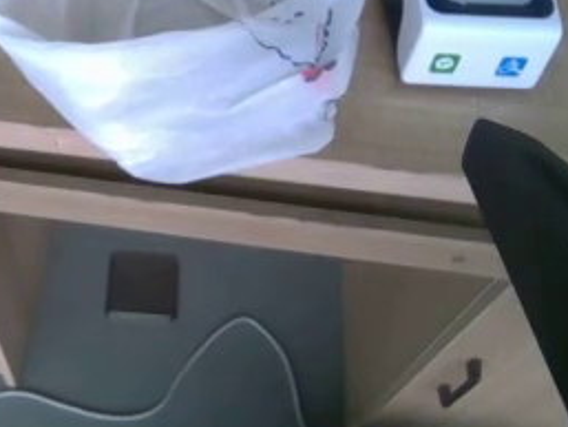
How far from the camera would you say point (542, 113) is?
54.8cm

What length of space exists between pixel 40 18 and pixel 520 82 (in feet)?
1.080

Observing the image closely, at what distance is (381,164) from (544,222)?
0.381 metres

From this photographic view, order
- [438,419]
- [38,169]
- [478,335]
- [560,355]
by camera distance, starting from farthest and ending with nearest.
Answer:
[438,419] → [478,335] → [38,169] → [560,355]

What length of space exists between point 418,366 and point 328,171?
0.422 meters

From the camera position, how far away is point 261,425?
108.5 cm

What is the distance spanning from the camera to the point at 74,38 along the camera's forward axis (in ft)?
1.599

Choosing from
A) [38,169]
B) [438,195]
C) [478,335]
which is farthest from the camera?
[478,335]

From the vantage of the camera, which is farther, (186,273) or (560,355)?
(186,273)

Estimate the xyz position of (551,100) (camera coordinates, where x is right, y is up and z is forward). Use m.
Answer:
(0.180, 0.079, 0.558)

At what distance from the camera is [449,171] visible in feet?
1.661

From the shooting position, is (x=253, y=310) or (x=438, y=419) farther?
(x=253, y=310)

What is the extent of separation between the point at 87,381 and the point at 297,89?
2.487 feet

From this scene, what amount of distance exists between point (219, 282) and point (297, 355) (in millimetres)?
163

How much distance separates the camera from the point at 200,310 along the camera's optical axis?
3.797 feet

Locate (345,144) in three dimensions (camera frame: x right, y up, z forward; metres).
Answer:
(0.038, 0.045, 0.500)

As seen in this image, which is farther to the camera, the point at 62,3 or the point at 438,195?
the point at 438,195

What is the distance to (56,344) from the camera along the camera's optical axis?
42.66 inches

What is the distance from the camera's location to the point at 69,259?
1.158m

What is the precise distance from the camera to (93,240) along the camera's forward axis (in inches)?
46.79

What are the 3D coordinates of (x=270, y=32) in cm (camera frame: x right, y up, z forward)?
(-0.9, 10.9, 44.5)

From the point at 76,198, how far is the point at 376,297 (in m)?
0.555

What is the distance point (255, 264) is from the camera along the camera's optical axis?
1.228 metres
